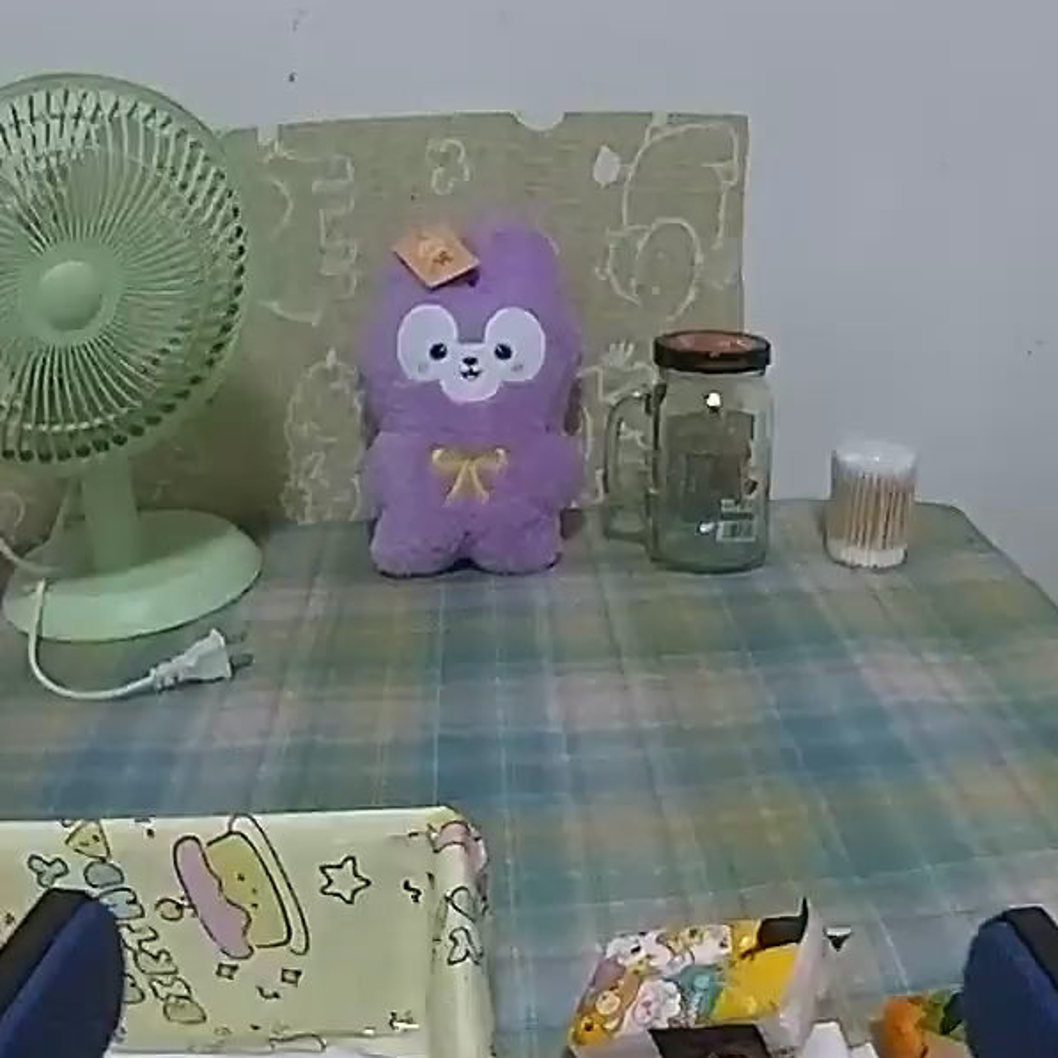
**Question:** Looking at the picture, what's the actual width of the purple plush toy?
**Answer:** Roughly 127 mm

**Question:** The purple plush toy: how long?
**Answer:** Roughly 182 mm

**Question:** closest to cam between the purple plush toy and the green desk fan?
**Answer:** The green desk fan

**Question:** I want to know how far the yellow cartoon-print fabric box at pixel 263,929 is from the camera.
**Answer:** Roughly 295 mm

